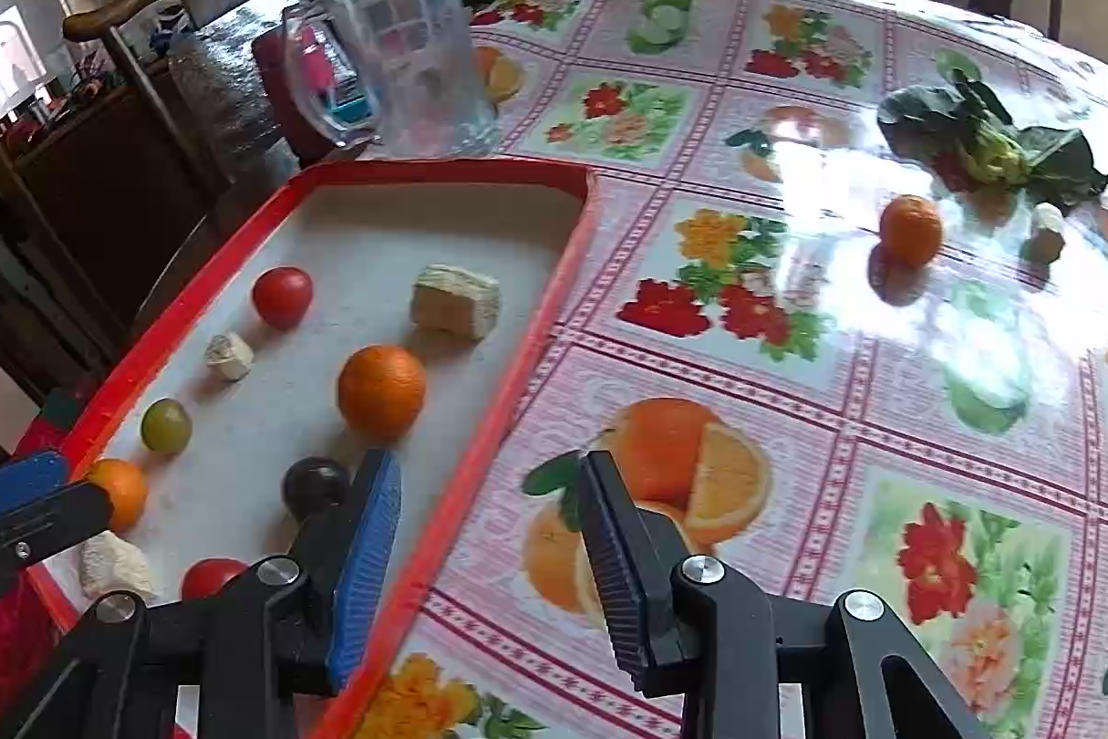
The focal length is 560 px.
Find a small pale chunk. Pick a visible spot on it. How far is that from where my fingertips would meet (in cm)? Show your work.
Where the fingertips would meet: at (488, 474), depth ≈ 12.9 cm
Small pale chunk: at (451, 298), depth ≈ 23.6 cm
Forward = object depth - fingertip depth = 23.6 - 12.9 = 10.7 cm
Right of the fingertips ≈ -1.5 cm
Down from the fingertips ≈ -4.5 cm
Total distance = sqrt(forward^2 + right^2 + down^2) = sqrt(10.7^2 + (-1.5)^2 + (-4.5)^2) = 11.7 cm
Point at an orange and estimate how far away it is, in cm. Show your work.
Location: (380, 381)
Edges: (359, 433), (401, 348)
Size in the image = sqrt((401 - 359)^2 + (433 - 348)^2) = 95 px
Actual size ≈ 3.6 cm
Distance = focal length * actual size / size in the image = 560 * 3.6 / 95 = 21.2 cm
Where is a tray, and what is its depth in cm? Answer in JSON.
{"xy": [360, 224], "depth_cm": 33.2}
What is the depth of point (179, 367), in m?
0.280
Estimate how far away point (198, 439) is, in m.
0.243
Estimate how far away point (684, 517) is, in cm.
16.9
